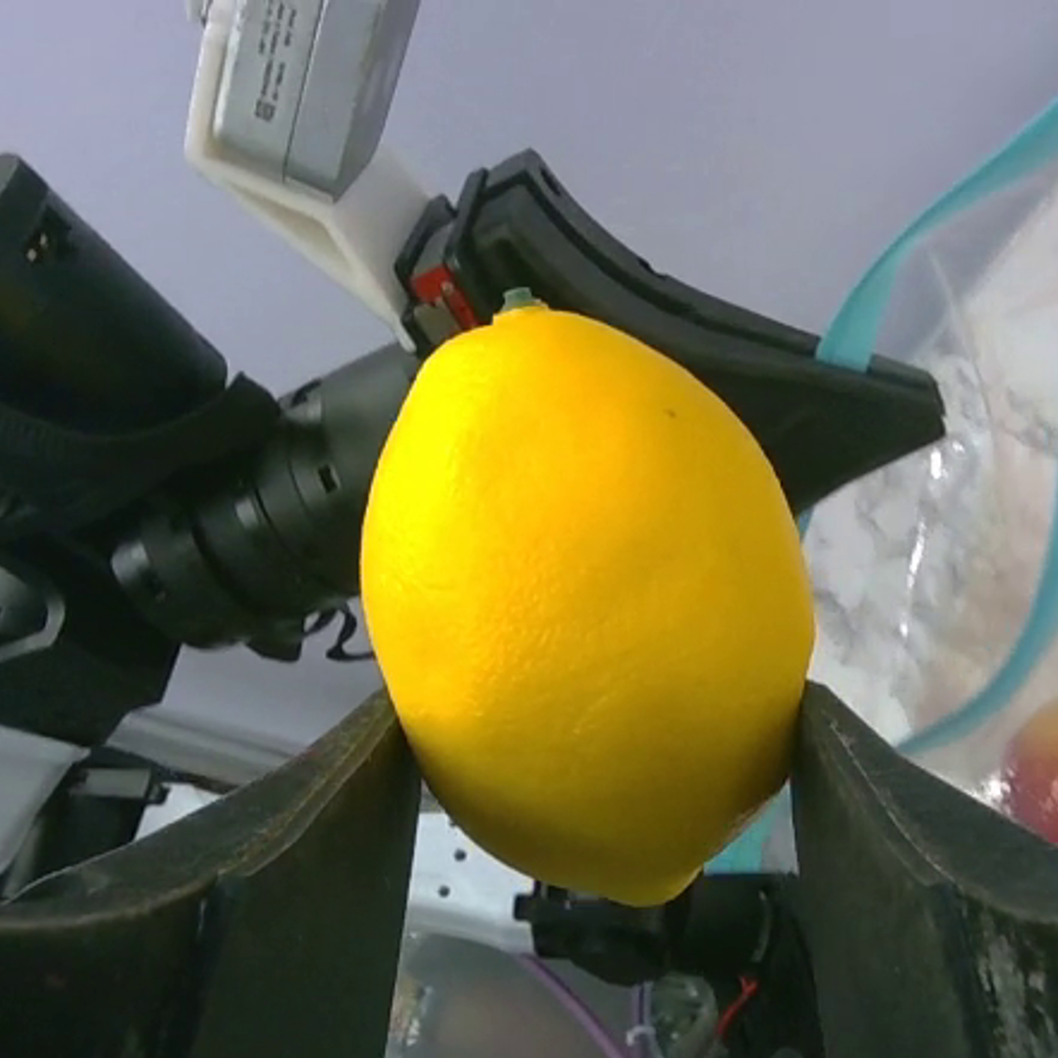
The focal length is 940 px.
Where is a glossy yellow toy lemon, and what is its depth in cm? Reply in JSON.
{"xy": [590, 623], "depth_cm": 10.9}
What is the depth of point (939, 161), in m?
0.58
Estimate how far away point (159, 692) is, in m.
0.26
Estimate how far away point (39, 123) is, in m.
0.51
